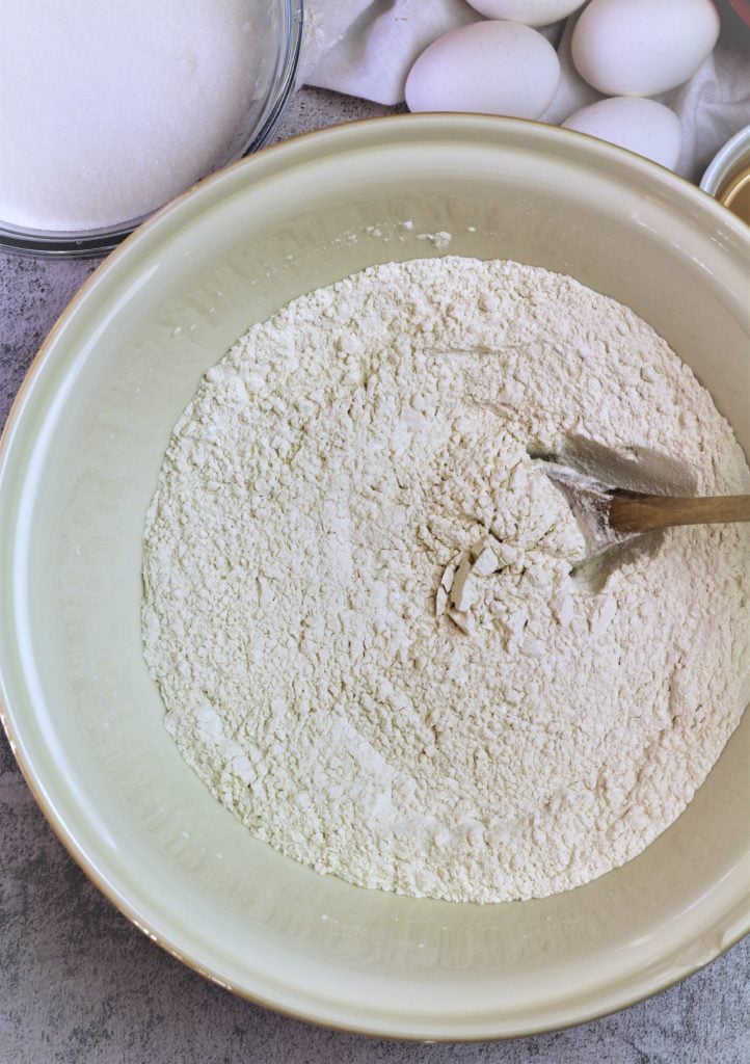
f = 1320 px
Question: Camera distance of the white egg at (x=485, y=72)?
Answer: Approximately 491 millimeters.

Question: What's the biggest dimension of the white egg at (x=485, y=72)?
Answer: About 57 millimeters, I think.

